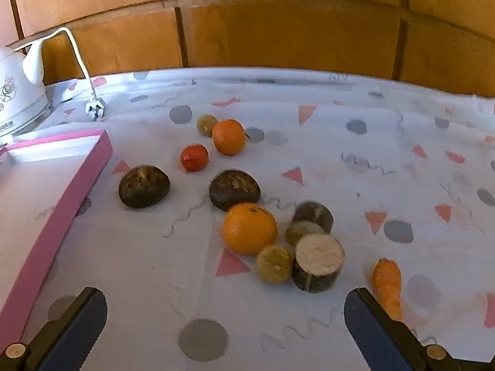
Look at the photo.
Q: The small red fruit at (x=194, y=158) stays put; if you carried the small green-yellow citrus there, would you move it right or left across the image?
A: left
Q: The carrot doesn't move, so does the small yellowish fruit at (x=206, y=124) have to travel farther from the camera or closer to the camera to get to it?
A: closer
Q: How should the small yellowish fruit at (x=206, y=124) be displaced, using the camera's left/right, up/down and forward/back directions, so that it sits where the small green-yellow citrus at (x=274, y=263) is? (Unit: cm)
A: 5.4 to the right, 13.4 down and 15.4 back
